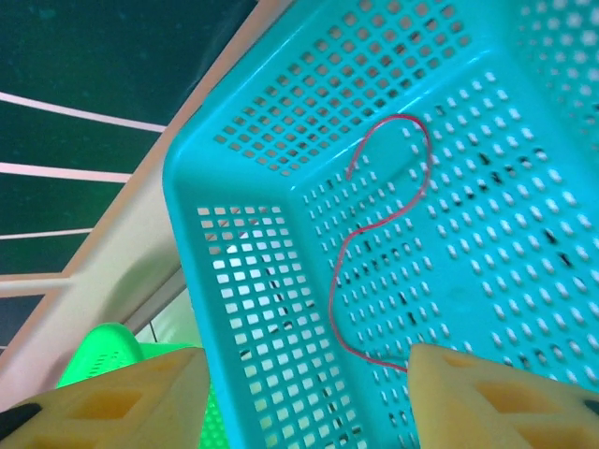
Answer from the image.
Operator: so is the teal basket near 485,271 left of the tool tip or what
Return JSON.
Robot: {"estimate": false}
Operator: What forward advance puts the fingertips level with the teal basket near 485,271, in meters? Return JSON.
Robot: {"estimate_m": 0.129}
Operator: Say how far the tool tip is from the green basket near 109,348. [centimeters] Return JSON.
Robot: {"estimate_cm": 32.5}
